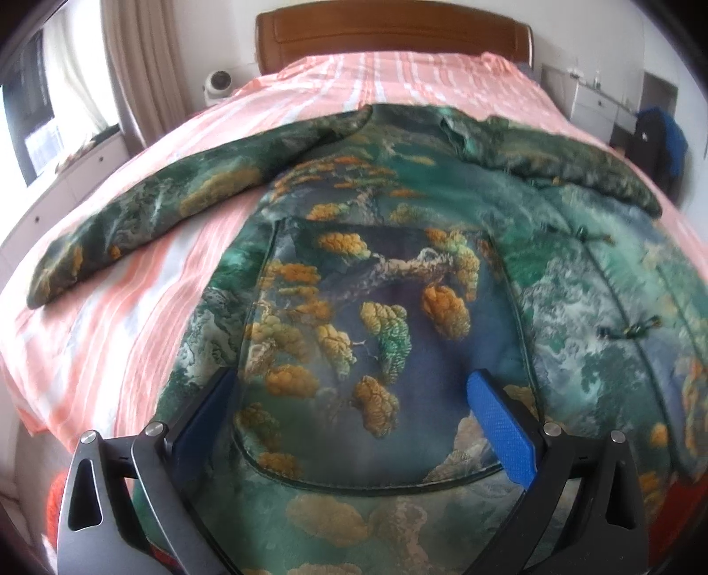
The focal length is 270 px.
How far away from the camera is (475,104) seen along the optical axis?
72.0 centimetres

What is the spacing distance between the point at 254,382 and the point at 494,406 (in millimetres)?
102

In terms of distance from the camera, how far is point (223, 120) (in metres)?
0.59

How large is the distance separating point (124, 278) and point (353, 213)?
0.771 ft

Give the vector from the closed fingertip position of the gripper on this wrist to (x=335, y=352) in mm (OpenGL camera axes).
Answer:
(-8, 8, 2)

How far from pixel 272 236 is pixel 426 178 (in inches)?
6.35

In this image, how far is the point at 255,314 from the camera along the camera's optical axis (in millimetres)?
139

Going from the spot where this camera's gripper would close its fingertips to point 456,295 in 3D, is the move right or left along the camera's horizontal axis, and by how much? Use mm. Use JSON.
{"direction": "right", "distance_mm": 58}

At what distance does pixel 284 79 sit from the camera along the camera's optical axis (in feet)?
4.50

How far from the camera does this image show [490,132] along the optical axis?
32.5cm

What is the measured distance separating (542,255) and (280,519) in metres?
0.23

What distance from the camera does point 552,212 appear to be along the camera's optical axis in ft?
0.69

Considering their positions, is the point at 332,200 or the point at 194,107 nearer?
the point at 332,200

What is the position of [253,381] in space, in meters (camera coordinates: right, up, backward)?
(-0.046, -0.039, -0.119)

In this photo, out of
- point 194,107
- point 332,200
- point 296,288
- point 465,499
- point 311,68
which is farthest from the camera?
point 194,107

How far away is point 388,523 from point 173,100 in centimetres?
322.1

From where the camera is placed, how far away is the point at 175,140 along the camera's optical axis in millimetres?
537

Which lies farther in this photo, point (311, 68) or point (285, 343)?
point (311, 68)

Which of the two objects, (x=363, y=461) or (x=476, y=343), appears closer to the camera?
(x=363, y=461)

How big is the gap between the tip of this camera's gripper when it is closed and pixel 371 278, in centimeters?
5.1

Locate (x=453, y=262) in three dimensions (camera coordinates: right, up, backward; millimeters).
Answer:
(62, 20, -161)

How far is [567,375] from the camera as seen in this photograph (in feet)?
0.37

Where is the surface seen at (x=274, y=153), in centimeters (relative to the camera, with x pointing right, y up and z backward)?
(-8.4, 15.5, -26.4)

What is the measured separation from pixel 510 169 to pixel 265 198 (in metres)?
0.28

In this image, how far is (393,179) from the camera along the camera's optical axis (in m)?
0.24

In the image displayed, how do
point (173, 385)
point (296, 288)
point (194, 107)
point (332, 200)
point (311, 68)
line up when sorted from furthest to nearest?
point (194, 107), point (311, 68), point (332, 200), point (296, 288), point (173, 385)

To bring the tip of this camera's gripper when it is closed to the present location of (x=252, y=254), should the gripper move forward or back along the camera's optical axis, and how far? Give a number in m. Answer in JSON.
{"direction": "forward", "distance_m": 0.036}
